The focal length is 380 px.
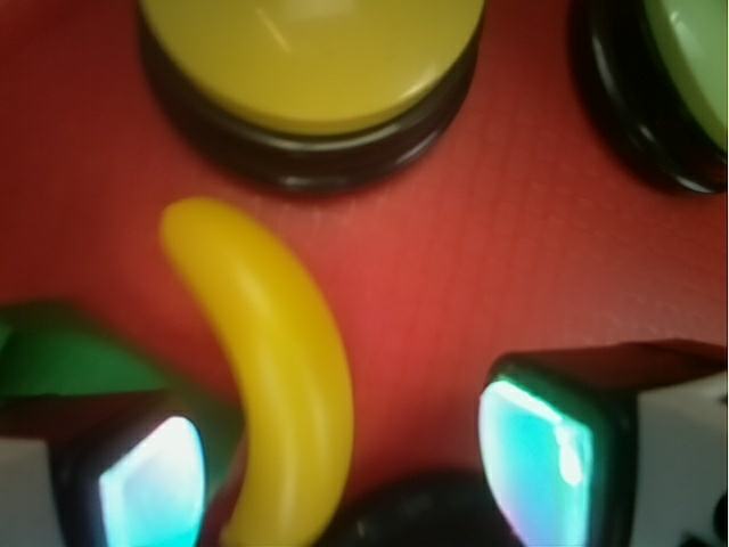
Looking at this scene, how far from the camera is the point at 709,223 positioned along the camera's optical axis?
4.64 inches

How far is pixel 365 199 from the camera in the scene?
10.2 cm

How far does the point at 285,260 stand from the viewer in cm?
9.0

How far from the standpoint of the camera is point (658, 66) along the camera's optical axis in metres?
0.085

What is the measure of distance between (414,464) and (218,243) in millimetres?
82

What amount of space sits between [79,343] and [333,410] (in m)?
0.065

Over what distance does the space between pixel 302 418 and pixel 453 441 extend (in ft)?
0.171

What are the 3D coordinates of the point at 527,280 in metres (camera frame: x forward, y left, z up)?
(0.109, -0.054, -0.001)

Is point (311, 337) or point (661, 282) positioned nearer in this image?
point (311, 337)

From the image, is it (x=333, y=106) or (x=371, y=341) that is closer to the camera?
(x=333, y=106)

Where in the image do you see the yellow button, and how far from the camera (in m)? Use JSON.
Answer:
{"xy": [306, 58], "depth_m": 0.066}

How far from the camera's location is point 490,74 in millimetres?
105

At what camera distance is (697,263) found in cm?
11.8

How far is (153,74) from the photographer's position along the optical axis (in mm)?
93

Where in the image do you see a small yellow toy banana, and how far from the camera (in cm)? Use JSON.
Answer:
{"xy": [279, 365], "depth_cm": 8.2}

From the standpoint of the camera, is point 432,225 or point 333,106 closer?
point 333,106

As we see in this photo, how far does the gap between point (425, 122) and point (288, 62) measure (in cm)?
3.3

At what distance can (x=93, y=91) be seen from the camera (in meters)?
0.092

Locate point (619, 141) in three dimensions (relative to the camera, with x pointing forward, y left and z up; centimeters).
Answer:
(11.0, -8.5, 4.3)
